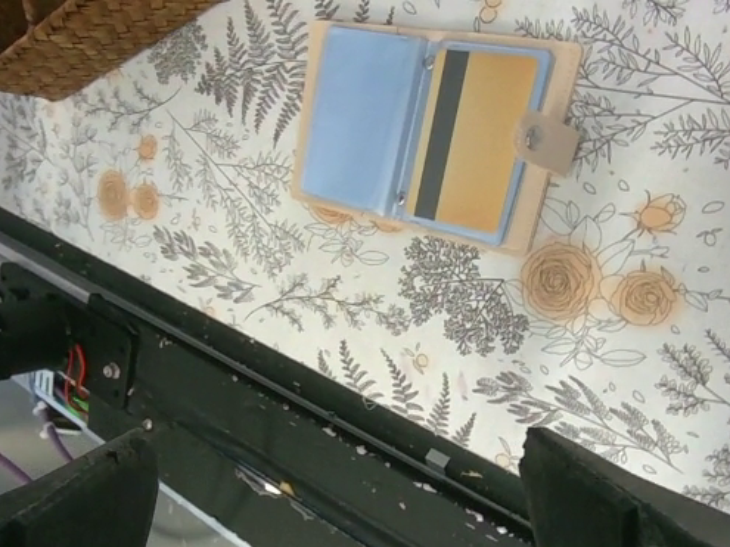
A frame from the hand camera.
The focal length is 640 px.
Determine if the brown woven basket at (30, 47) is positioned left of the end effector.
(a) No (b) Yes
Answer:
(b) Yes
How deep is the brown woven basket relative to the fingertips, in the gripper's pointing direction?
(a) 0.346 m (b) 0.167 m (c) 0.715 m
Answer:
(a) 0.346 m
